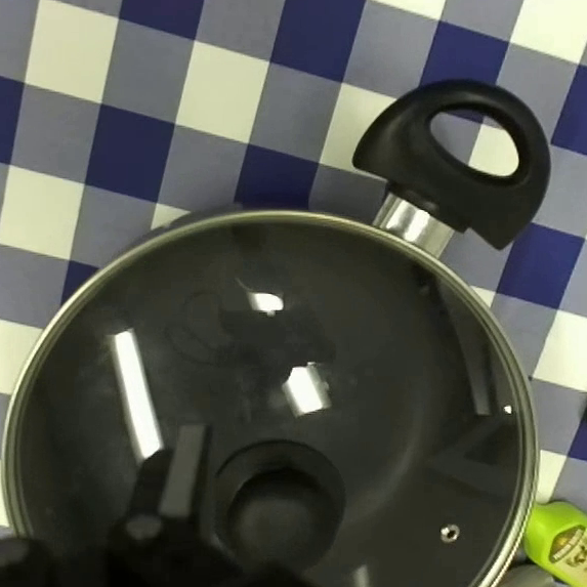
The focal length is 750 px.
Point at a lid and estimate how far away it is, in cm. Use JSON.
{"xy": [278, 328], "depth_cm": 40.2}
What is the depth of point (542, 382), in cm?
46.0
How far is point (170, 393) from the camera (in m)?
0.410
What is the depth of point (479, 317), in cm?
33.5
